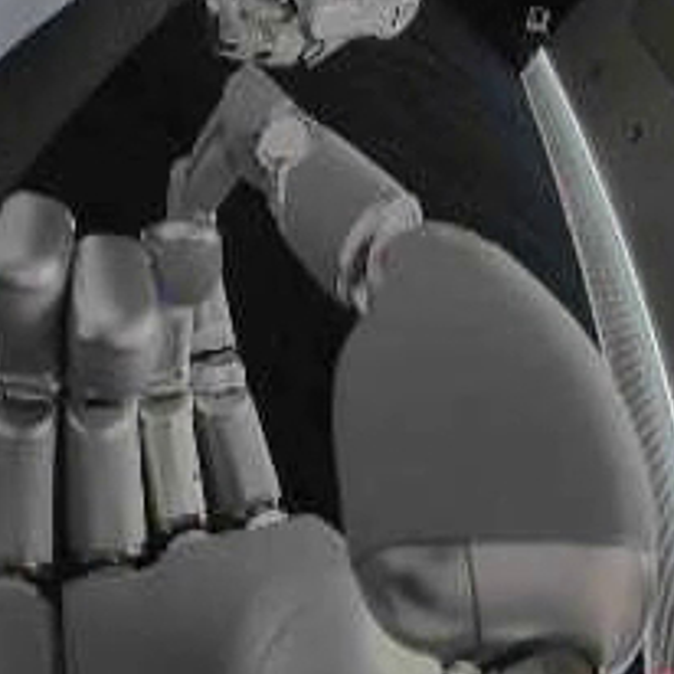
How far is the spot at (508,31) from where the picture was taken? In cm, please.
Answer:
246 cm
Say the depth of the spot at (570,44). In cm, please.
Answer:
224 cm
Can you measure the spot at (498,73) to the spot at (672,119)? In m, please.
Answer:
1.11 m
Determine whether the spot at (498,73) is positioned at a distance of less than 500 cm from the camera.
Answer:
yep
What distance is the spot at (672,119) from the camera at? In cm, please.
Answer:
154 cm
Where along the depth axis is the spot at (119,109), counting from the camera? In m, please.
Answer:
0.81 m
